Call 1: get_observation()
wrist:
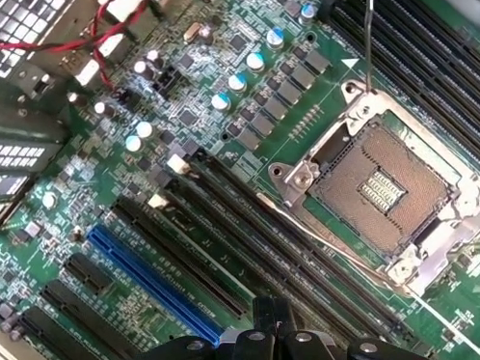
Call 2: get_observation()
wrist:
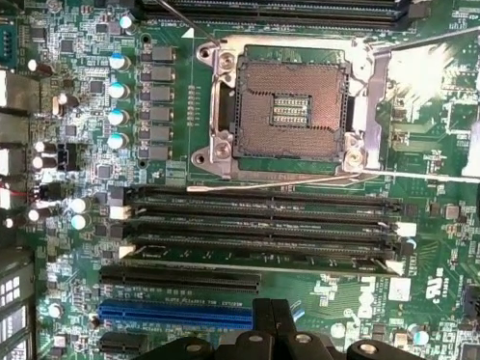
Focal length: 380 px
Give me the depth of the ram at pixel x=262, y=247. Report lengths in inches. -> ~8.2 inches.
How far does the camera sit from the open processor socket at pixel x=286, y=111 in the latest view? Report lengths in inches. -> ~8.1 inches.
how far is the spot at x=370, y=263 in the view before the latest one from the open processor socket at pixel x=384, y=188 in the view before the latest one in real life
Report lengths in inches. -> ~1.6 inches.
